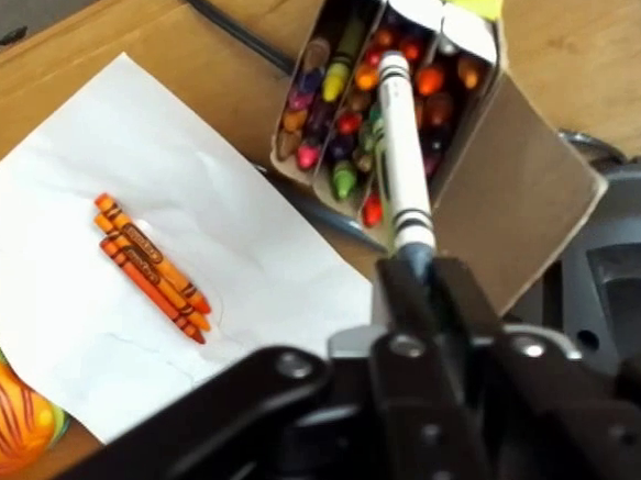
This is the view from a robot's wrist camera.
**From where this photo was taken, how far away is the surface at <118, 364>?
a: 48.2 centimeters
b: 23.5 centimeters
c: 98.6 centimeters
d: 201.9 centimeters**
a: 48.2 centimeters

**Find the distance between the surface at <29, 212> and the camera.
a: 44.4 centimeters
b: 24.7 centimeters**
a: 44.4 centimeters

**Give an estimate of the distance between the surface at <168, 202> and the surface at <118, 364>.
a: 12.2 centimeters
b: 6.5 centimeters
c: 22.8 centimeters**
a: 12.2 centimeters

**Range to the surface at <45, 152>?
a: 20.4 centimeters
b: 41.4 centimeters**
b: 41.4 centimeters

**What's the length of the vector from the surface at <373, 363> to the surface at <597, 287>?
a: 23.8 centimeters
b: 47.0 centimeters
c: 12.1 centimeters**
a: 23.8 centimeters

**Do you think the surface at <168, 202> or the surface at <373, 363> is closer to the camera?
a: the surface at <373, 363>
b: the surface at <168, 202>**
a: the surface at <373, 363>

